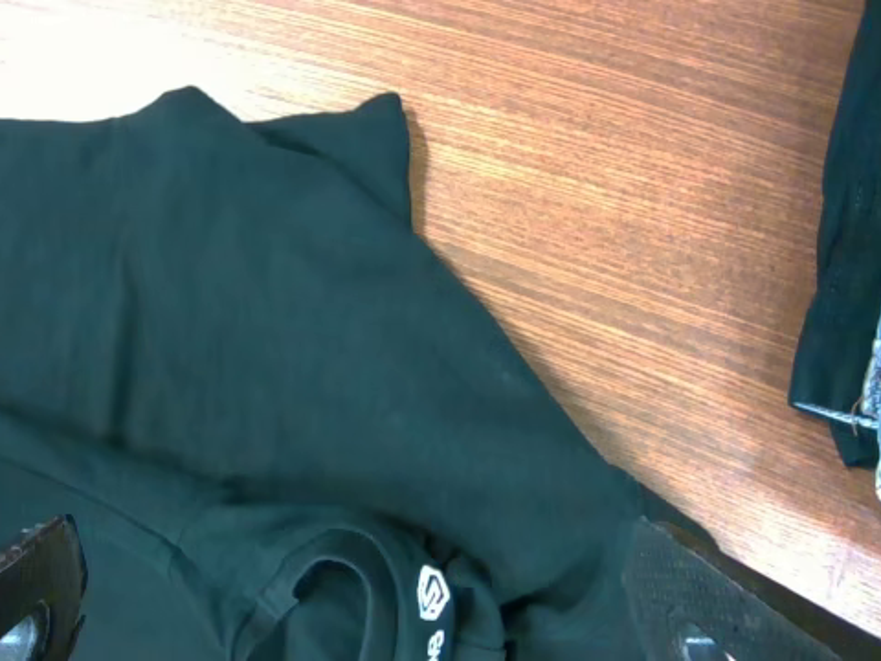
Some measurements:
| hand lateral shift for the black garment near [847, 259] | Right: 21.0 cm. |
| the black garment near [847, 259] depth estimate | 25.9 cm. |
